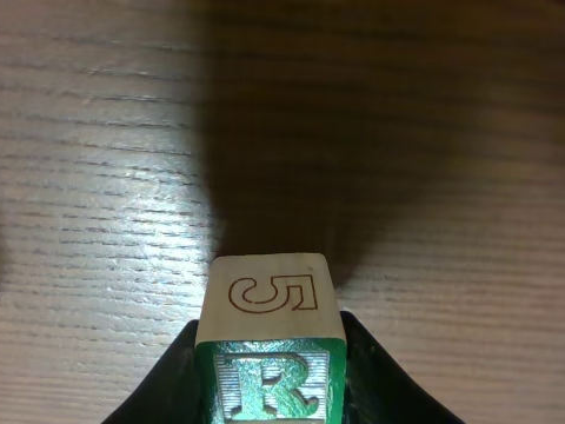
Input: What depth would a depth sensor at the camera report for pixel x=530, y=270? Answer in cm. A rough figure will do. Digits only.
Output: 11
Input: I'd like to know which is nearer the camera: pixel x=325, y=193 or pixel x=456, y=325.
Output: pixel x=325, y=193
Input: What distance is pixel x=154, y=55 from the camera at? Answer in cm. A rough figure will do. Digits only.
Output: 8
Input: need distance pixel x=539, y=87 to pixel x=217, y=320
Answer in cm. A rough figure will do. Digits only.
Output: 9
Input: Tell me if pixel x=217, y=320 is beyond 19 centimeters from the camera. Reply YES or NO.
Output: NO
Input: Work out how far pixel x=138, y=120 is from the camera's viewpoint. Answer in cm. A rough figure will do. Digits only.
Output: 8
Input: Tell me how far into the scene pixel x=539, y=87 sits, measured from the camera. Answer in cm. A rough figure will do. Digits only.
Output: 8
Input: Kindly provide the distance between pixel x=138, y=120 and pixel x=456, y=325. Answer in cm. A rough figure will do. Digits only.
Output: 10
